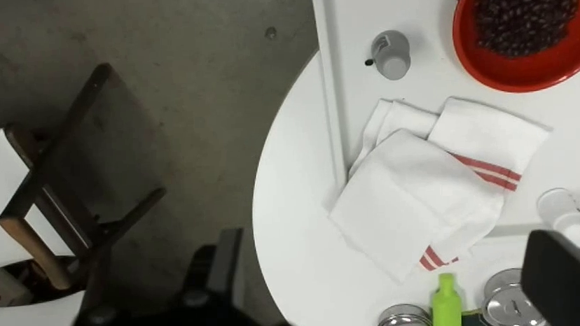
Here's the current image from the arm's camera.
Measured from the camera, the striped towel at x=431, y=182 is 2.1 feet away.
Depth-wise, of point x=128, y=38 and point x=530, y=47, the nearer is point x=530, y=47.
A string stretched from point x=530, y=47 to the striped towel at x=431, y=182 would measure 0.6 feet.
The camera is separated from point x=106, y=124 by 5.3 feet.
The depth of point x=130, y=158 is 5.5 feet.
The distance separating point x=128, y=38 and point x=127, y=56 is roughly 0.2 feet.
In camera coordinates, point x=127, y=56 has a depth of 4.9 feet.
The straight-line distance between point x=130, y=158 and point x=103, y=123 is 0.5 feet.
